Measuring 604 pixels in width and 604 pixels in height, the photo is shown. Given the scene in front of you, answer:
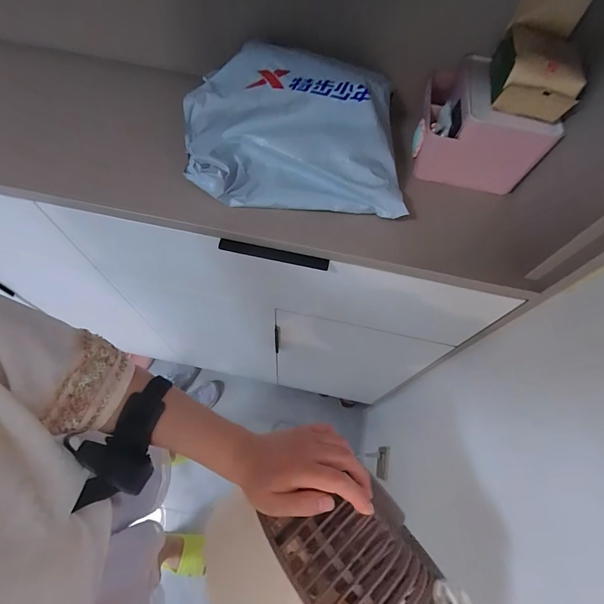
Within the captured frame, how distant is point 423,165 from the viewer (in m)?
0.47

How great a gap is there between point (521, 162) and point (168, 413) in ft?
1.75

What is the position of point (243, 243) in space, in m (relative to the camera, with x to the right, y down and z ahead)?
(-0.078, -0.079, 0.435)

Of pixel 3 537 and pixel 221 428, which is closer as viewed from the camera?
pixel 3 537

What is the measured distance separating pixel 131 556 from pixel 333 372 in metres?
0.55

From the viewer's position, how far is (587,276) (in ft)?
1.18

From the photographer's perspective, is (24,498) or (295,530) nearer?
(24,498)

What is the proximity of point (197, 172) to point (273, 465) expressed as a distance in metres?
0.35

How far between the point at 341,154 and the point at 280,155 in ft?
0.27

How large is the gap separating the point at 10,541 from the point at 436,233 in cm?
52.4

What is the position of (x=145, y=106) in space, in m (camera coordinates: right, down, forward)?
(-0.292, -0.365, 0.604)

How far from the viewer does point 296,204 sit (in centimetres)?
43.7

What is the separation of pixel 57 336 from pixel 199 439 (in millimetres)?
163

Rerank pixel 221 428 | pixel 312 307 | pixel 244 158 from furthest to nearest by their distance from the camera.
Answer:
pixel 312 307 > pixel 244 158 > pixel 221 428

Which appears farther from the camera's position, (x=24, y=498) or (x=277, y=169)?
(x=277, y=169)

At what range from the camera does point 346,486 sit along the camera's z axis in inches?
11.79

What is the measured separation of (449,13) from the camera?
443 mm

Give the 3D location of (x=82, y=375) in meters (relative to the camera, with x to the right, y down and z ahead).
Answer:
(-0.211, 0.071, 0.311)

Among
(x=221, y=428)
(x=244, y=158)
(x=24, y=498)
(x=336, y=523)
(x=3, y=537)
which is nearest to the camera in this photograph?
(x=3, y=537)

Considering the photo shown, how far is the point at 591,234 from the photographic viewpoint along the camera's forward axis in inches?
13.19

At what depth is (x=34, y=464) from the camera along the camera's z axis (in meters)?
0.26

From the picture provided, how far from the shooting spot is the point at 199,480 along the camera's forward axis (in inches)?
44.44

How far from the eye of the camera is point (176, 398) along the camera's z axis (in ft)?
1.14
